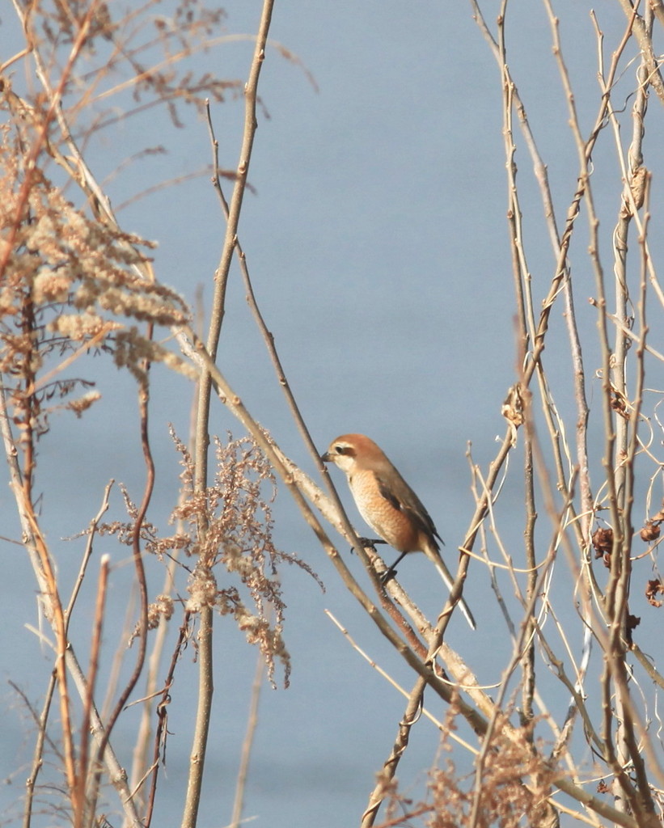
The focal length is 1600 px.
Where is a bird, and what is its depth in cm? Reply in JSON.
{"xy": [390, 504], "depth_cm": 125.9}
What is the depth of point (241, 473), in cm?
78.4
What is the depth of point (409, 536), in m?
1.241
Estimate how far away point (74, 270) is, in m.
0.618
